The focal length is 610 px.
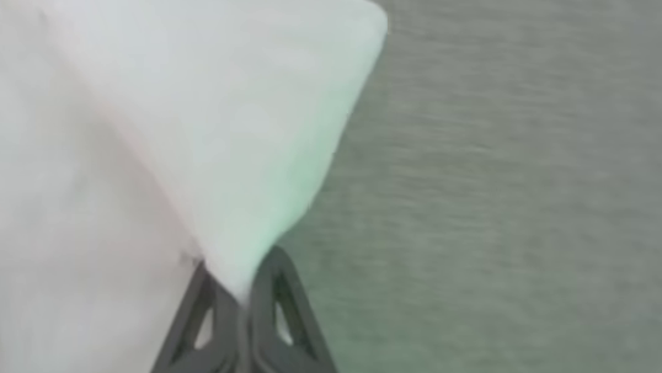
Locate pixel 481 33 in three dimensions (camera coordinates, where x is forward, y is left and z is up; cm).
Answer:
(18.2, -4.2, 4.3)

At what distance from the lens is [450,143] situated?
166 mm

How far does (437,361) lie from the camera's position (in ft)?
0.472

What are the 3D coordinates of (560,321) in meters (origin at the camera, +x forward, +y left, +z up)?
(0.157, -0.055, -0.033)

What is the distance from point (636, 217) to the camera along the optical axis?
17.4 cm

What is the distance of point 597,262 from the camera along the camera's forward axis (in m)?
0.166

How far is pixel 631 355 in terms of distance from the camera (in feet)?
0.523

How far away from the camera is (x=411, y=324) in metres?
0.145

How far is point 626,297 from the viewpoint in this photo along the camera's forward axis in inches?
6.49

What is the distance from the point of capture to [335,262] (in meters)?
0.145

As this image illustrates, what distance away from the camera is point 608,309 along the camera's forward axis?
0.162 m

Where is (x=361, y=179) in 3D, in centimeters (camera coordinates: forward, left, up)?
(15.5, -0.7, 0.2)
